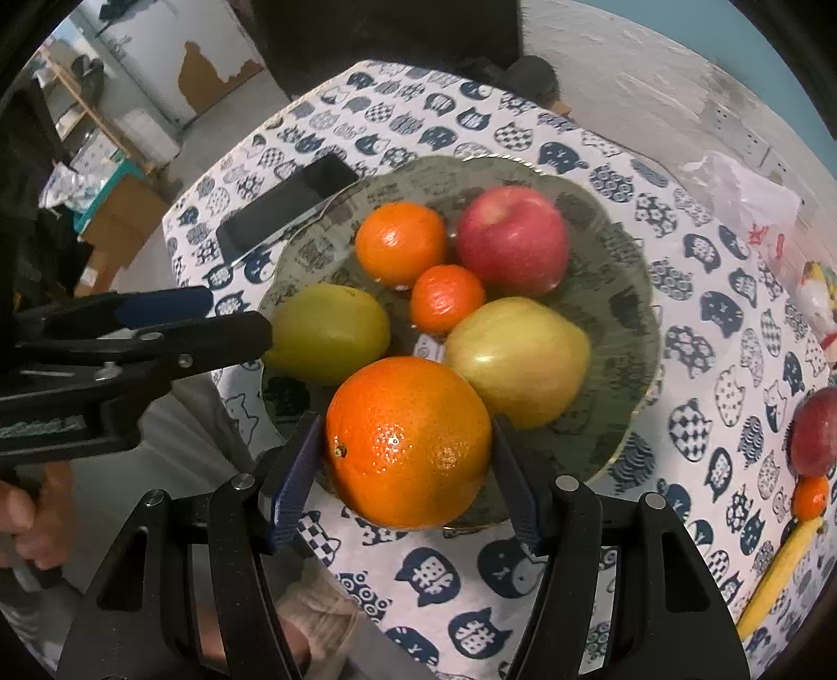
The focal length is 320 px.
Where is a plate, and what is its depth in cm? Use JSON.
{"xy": [602, 293], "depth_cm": 19.8}
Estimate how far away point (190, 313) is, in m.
0.149
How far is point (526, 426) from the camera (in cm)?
14.6
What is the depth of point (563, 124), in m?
0.234
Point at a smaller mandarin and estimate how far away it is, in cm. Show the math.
Location: (449, 293)
Edge pixels: (412, 321), (472, 273)
Apparent size = sqrt((472 - 412)^2 + (321 - 273)^2) = 77 px
True size ≈ 4.6 cm
Depth = focal length * true size / apparent size = 320 * 4.6 / 77 = 19.1 cm
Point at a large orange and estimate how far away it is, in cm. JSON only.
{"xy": [408, 430], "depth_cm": 9.3}
